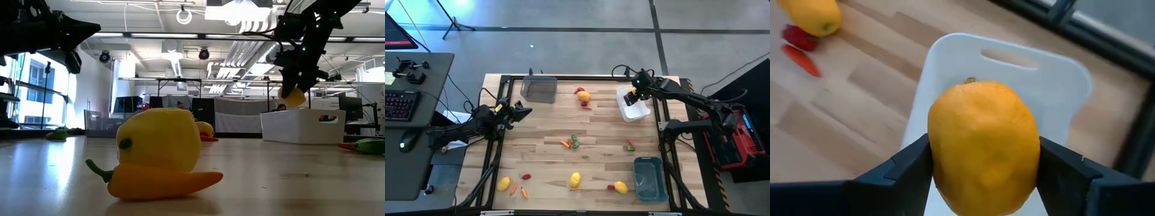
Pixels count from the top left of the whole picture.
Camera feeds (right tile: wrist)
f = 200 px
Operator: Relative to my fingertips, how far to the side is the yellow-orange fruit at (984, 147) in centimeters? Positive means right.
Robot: -0.3
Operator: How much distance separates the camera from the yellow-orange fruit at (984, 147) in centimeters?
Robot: 7.8
